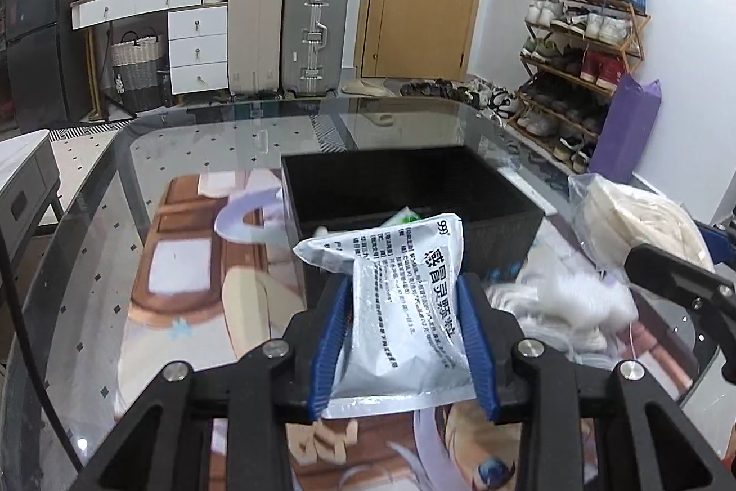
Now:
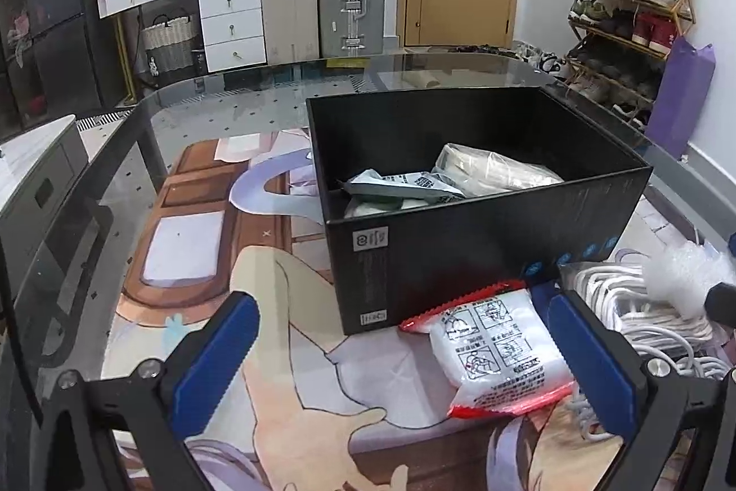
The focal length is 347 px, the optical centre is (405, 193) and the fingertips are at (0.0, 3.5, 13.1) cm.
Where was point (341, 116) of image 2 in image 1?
[309, 173]
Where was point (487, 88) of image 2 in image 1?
[424, 147]
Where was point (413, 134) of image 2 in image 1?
[365, 185]
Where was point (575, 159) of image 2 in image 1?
[489, 203]
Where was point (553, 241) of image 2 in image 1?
[464, 267]
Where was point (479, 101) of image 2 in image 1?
[417, 159]
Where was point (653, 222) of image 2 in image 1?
[561, 252]
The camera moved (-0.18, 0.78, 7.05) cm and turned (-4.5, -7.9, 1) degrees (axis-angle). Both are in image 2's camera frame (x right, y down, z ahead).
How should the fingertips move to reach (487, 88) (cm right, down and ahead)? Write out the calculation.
Match in image 1: (424, 147)
Lens distortion: too large to triangulate
Depth ≈ 23.4 cm
Right of the camera ≈ 5.8 cm
Down from the camera ≈ -7.5 cm
From the fingertips = (right, down, depth) − fingertips = (5.8, -7.5, 23.4) − (0.0, 3.5, 13.1) = (5.8, -11.0, 10.3) cm
Would the fingertips close on that exact spot? no
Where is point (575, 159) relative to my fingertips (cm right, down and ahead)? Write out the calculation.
Match in image 1: (489, 203)
Lens distortion: too large to triangulate
Depth ≈ 21.9 cm
Right of the camera ≈ 11.8 cm
Down from the camera ≈ -2.3 cm
From the fingertips = (right, down, depth) − fingertips = (11.8, -2.3, 21.9) − (0.0, 3.5, 13.1) = (11.8, -5.8, 8.8) cm
Would the fingertips close on that exact spot? no
